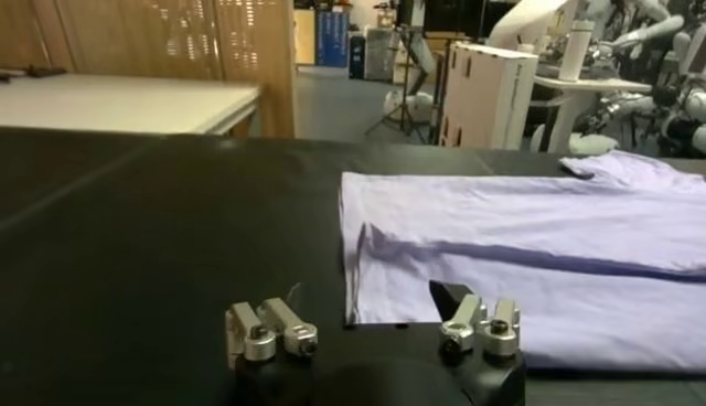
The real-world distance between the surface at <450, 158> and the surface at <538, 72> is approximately 44.7 inches.
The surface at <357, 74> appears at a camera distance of 247.8 inches.
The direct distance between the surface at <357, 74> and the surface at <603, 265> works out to 252.5 inches.
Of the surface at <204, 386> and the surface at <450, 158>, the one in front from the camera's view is the surface at <204, 386>.
